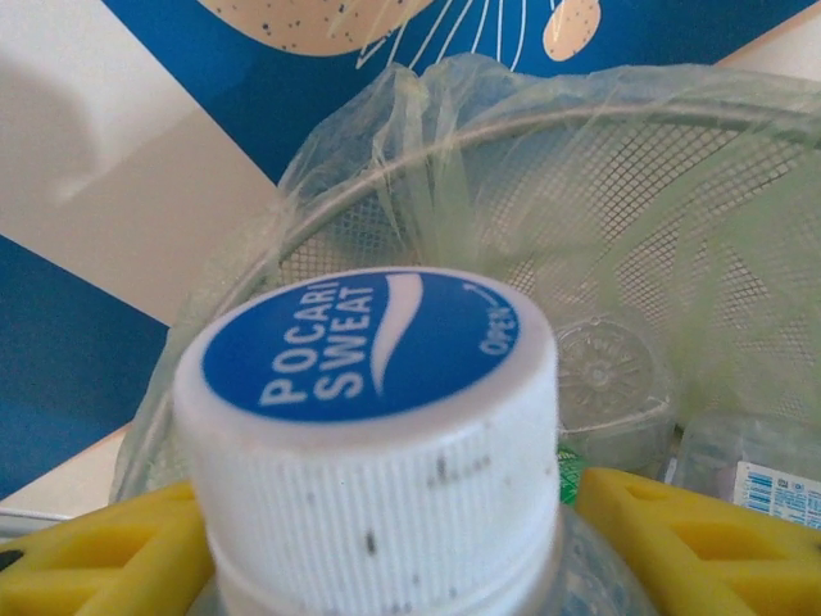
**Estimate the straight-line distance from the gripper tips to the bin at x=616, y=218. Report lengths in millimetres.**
About 136 mm

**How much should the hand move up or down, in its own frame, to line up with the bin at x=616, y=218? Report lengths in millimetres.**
21 mm up

